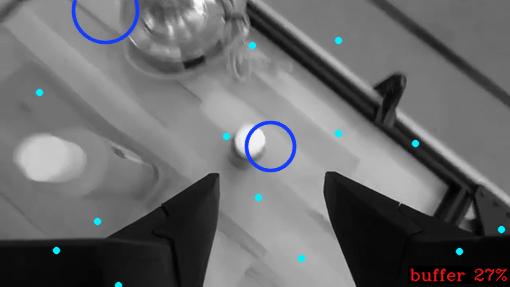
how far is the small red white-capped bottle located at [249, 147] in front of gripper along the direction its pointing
Still 11.5 centimetres.
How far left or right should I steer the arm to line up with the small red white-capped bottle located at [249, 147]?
Just about 1.5 centimetres to the left.
